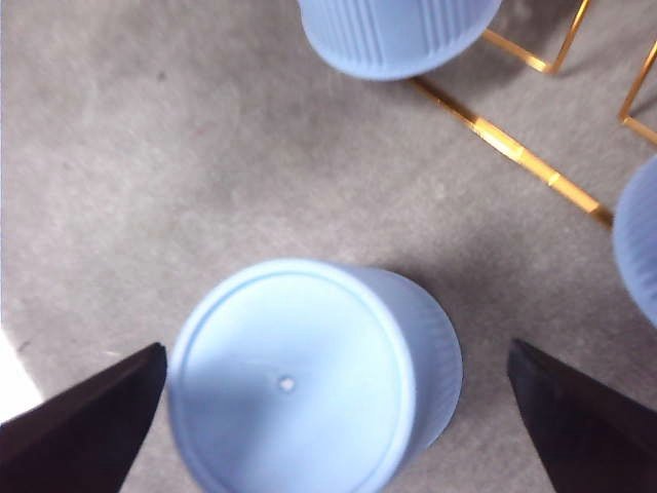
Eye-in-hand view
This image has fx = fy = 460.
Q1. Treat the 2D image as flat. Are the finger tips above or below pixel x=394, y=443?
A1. Above.

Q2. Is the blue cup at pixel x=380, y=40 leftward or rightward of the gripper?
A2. Right.

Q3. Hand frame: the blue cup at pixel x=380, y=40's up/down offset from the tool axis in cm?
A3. Up 7.9 cm.

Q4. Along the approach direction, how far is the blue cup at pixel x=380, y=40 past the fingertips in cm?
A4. 5.8 cm.

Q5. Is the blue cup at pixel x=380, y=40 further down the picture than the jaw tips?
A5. No.

